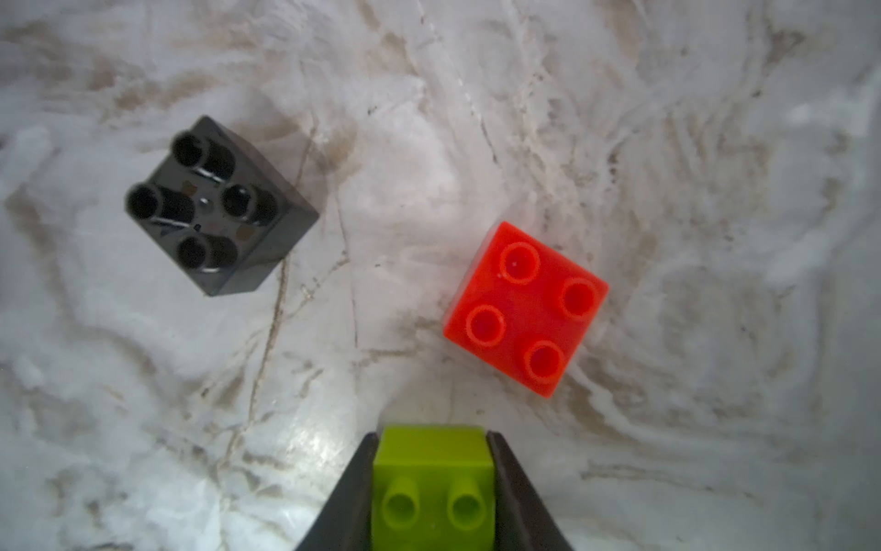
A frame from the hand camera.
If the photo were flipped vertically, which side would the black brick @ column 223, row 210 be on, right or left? Left
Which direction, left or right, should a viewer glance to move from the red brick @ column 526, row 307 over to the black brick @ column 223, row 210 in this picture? Left
